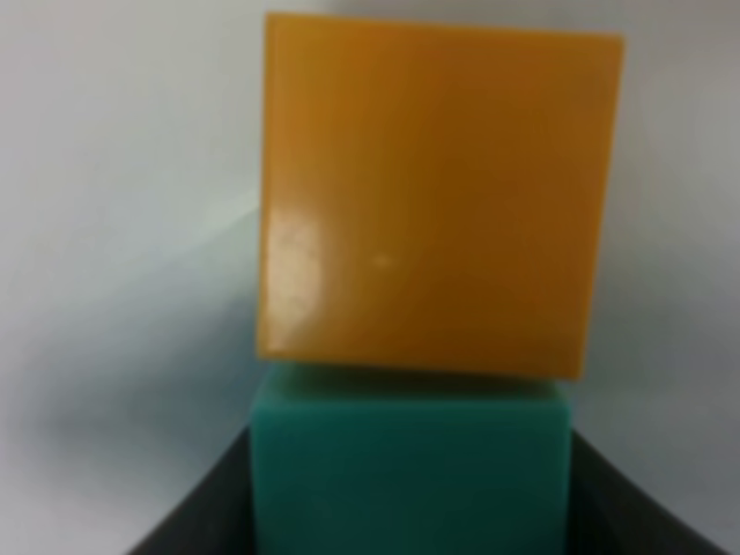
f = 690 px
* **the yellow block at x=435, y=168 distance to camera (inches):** 3.3
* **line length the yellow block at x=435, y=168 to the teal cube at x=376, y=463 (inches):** 1.6
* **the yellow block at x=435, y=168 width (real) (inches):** 1.6
